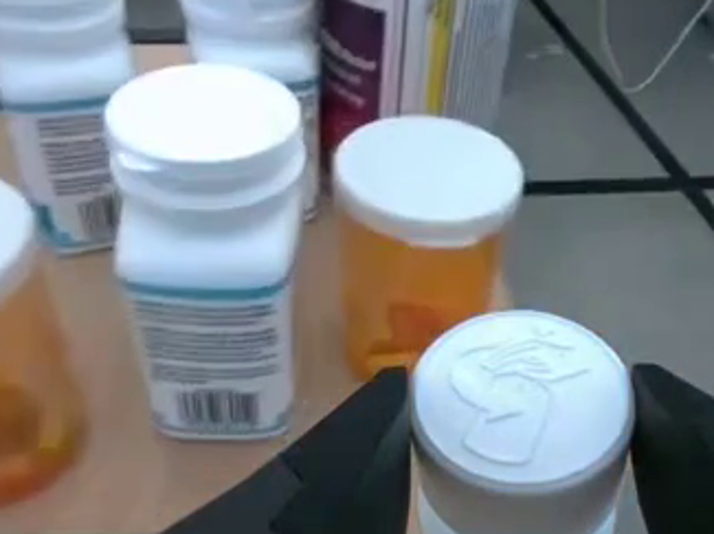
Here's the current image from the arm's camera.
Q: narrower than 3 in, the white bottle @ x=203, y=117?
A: yep
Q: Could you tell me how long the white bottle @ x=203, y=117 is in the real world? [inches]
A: 3.8 in
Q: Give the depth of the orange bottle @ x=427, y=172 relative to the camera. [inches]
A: 7.2 in
